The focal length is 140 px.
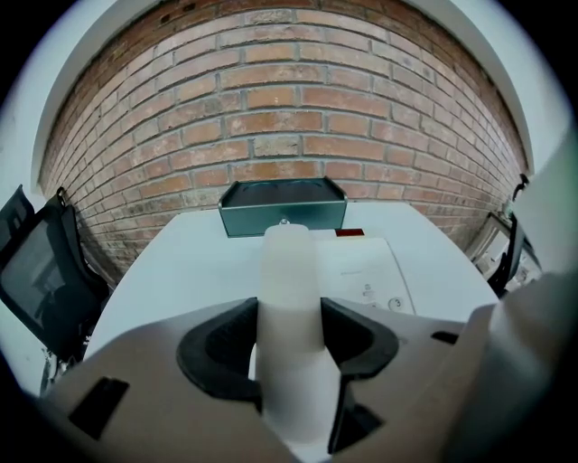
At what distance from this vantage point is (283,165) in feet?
1.102

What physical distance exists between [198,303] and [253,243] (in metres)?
0.145

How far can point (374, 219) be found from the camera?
0.328 metres

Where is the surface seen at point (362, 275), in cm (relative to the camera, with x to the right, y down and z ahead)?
(7.8, 4.7, 13.1)

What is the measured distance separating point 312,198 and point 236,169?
0.224 m

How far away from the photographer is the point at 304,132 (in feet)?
0.942

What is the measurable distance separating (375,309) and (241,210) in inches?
9.49

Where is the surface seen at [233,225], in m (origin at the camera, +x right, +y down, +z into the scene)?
(-0.111, -0.012, 0.261)

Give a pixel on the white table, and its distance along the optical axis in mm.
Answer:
[180,263], 226 mm

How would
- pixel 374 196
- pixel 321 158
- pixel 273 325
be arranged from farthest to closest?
1. pixel 374 196
2. pixel 321 158
3. pixel 273 325

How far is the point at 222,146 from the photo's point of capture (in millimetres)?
293

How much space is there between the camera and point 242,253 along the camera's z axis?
24.8 centimetres

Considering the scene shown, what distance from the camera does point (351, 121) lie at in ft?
0.880

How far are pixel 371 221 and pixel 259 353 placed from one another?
14.02 inches

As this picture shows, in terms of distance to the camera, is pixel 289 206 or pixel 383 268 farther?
pixel 289 206

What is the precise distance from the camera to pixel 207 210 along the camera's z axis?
395mm

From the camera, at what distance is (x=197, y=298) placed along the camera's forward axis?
17.4 centimetres

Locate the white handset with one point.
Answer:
(290,270)

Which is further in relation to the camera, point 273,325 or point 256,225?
point 256,225
